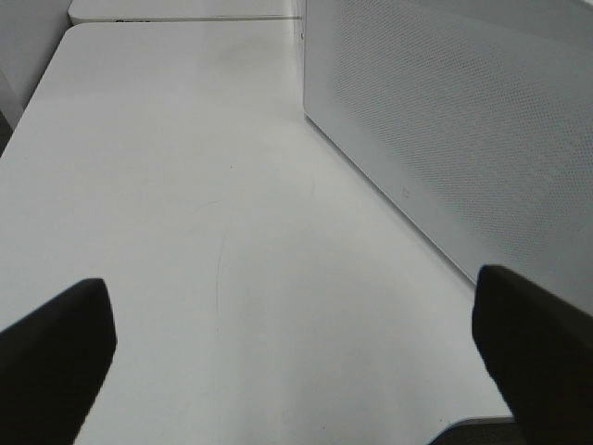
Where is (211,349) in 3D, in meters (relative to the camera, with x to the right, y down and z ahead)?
(-0.067, 0.119, 0.370)

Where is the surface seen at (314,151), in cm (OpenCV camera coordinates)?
(2.2, -5.8, 51.8)

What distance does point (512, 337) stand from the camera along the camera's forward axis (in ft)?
0.341

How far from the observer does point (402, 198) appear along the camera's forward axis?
0.449 metres

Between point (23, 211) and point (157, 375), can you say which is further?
point (23, 211)

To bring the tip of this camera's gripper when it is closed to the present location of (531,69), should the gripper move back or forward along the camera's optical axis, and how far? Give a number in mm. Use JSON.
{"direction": "forward", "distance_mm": 150}

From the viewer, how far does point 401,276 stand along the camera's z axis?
1.351 feet

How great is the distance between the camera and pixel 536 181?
0.299 m

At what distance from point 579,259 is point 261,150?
329 millimetres

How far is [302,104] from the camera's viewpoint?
57.1cm

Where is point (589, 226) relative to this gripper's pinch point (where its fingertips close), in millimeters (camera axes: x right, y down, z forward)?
(178, -17, 158)

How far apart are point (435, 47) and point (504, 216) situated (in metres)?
0.132

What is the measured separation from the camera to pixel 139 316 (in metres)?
0.389

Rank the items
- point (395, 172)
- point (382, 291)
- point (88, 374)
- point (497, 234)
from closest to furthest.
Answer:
1. point (88, 374)
2. point (497, 234)
3. point (382, 291)
4. point (395, 172)

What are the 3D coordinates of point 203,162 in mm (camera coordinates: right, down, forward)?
(-102, -44, 508)

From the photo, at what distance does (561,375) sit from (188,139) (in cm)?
49.0

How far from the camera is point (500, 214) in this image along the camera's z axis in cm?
33.8

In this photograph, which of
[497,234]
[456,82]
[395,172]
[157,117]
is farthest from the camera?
[157,117]

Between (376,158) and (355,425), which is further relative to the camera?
(376,158)

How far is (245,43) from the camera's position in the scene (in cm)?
66.4

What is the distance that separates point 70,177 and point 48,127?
9.7cm

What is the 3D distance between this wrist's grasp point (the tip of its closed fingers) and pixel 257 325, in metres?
0.273

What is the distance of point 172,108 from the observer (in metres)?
0.569

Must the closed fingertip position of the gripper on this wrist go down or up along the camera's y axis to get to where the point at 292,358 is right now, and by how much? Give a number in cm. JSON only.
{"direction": "down", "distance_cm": 9.2}

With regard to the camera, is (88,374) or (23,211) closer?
(88,374)

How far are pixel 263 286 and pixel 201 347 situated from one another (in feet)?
0.237
